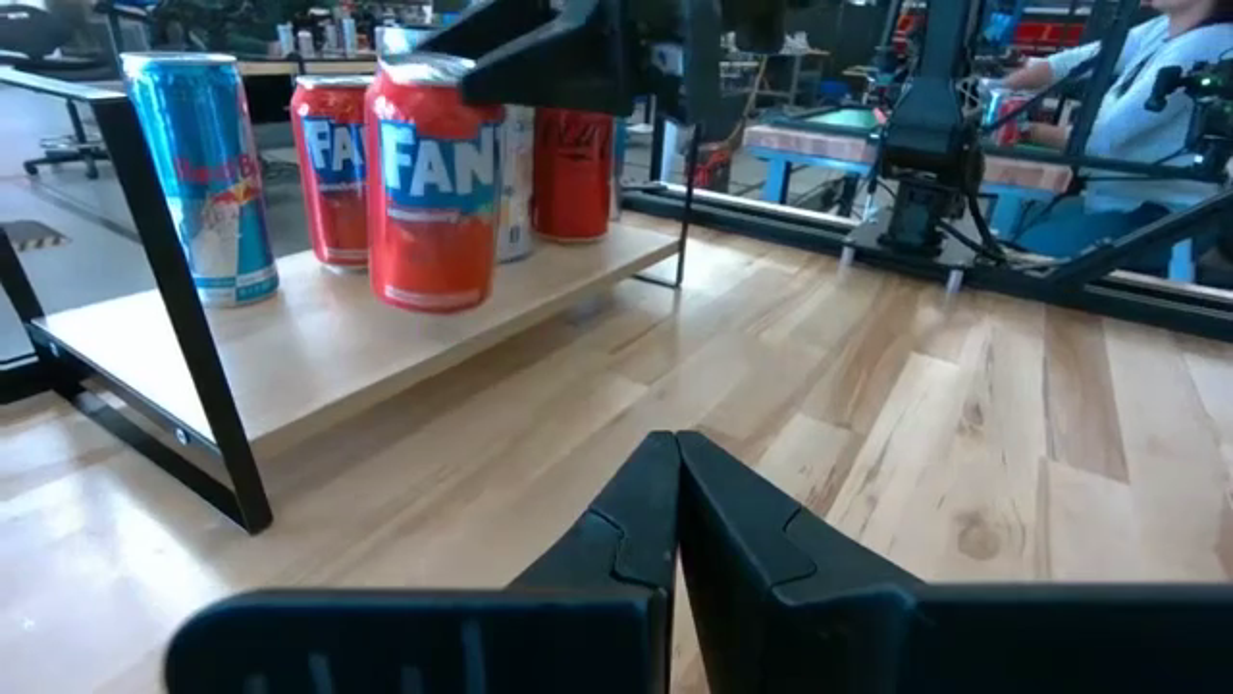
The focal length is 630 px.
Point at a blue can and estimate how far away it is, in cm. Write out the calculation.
Pixel: (185, 89)
Opposite edges: (176, 53), (239, 304)
Size in pixels = sqrt((239 - 176)^2 + (304 - 53)^2) = 259 px
Actual size ≈ 13.2 cm
Depth = focal length * actual size / size in pixels = 630 * 13.2 / 259 = 32.1 cm
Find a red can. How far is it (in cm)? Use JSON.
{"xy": [571, 132], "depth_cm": 46.0}
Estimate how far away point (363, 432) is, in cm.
34.0
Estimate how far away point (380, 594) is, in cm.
3.5
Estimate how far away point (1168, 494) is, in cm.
33.8
